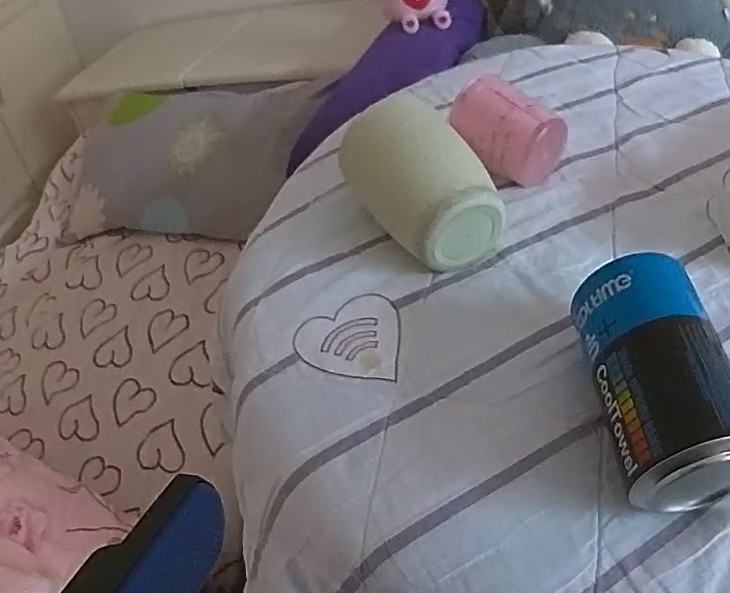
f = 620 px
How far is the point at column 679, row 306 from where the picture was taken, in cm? 25.2 cm
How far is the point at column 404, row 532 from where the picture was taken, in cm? 27.1 cm
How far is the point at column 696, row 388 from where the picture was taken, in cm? 22.2 cm
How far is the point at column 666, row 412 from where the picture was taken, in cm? 22.2 cm
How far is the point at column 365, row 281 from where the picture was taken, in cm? 38.4 cm
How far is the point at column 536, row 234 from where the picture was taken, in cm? 38.4 cm
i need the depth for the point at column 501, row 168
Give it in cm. 41.1 cm
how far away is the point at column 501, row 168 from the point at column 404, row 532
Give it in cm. 25.2 cm
